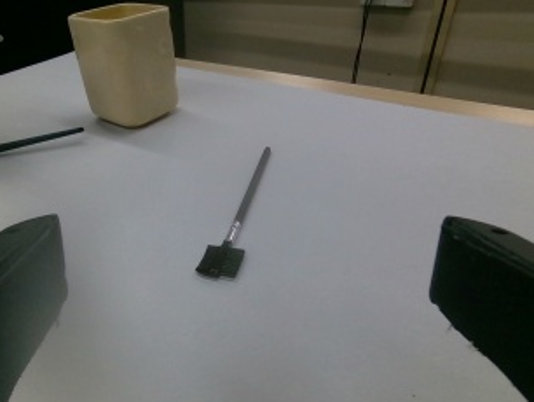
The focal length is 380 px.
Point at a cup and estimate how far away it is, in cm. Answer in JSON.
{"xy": [121, 32], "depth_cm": 34.9}
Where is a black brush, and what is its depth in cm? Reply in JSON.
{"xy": [222, 259], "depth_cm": 23.6}
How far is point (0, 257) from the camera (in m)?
0.067
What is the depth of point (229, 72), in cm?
60.3
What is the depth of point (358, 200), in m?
0.281
